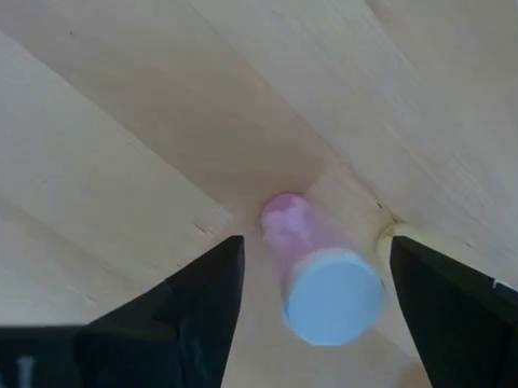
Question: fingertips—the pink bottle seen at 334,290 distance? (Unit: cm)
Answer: 2.2 cm.

